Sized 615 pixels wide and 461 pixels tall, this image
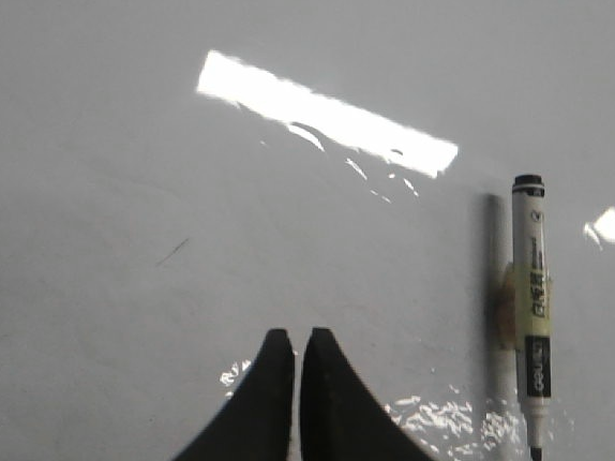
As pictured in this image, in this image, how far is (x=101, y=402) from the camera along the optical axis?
20.1cm

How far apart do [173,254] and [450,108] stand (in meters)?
0.162

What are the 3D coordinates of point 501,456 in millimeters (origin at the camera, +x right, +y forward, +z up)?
(92, 256, -106)

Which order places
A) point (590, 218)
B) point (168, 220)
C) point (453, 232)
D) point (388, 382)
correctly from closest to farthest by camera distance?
point (168, 220)
point (388, 382)
point (453, 232)
point (590, 218)

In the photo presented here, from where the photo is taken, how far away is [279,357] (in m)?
0.098

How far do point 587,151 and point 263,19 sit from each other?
0.197 m

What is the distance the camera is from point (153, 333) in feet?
0.692

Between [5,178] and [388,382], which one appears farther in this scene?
[388,382]

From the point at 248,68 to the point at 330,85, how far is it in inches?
1.62

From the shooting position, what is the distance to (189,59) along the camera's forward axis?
0.760 feet

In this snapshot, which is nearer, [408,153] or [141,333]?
[141,333]

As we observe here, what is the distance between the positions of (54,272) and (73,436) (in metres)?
0.060

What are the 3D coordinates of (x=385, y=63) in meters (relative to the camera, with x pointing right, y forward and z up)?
(0.039, 0.267, 0.085)

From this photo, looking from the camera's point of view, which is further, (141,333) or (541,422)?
(541,422)

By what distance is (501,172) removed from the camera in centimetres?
28.4

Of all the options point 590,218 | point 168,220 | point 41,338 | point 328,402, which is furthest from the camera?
point 590,218

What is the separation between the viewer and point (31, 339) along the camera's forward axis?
196 mm

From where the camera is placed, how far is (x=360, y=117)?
0.259 meters

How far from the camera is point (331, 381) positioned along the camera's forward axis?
9.0cm

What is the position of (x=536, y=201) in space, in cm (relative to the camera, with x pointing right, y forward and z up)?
(11.3, 26.3, 1.5)

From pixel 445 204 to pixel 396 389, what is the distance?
94 mm

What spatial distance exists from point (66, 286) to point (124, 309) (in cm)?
2.3

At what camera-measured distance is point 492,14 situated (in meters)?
0.299
